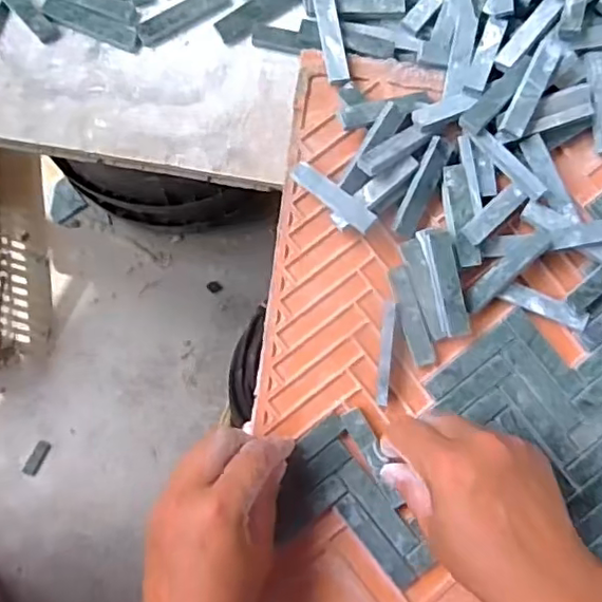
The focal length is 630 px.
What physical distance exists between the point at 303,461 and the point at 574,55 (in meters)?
0.295

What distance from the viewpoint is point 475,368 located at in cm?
38.4

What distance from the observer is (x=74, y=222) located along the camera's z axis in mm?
898

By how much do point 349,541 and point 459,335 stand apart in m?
0.142

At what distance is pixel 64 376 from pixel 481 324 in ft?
2.160

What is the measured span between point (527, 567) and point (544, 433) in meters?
0.116

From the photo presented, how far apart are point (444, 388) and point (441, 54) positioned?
0.210 m

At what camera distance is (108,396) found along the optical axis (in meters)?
0.870

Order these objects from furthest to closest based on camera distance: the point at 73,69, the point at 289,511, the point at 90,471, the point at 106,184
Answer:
the point at 90,471
the point at 106,184
the point at 73,69
the point at 289,511

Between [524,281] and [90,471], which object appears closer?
[524,281]

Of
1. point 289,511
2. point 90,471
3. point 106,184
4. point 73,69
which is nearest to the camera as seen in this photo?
point 289,511

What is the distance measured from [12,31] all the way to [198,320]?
0.495 m

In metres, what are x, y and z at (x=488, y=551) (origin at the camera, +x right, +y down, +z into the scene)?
(0.086, 0.115, 0.286)

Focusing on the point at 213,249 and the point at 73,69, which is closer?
the point at 73,69

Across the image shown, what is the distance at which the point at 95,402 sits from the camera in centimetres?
87.0

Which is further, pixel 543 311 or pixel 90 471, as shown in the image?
pixel 90 471

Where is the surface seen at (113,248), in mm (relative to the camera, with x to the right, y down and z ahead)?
(-258, -73, 892)

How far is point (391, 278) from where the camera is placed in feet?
1.273

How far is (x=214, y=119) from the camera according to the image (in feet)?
1.366

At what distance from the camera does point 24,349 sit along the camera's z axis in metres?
0.883

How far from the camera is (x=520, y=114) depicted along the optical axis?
36.8cm

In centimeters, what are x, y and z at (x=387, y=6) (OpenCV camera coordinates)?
(5.7, -19.3, 41.1)

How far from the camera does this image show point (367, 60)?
1.331ft
